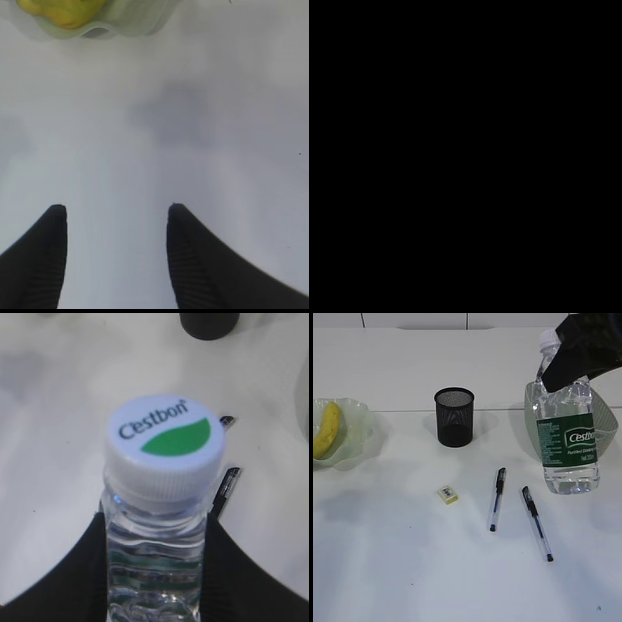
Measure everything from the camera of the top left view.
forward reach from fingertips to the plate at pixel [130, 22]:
26 centimetres
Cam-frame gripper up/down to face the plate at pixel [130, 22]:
up
